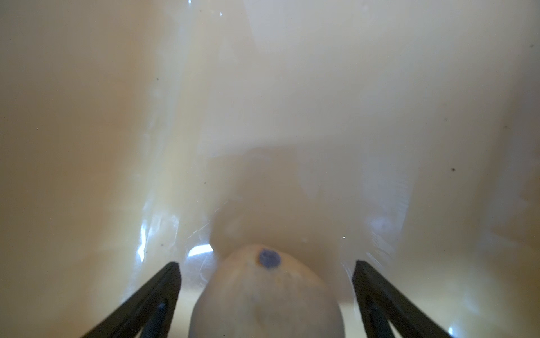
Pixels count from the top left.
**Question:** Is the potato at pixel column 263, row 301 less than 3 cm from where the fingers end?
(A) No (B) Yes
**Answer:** (B) Yes

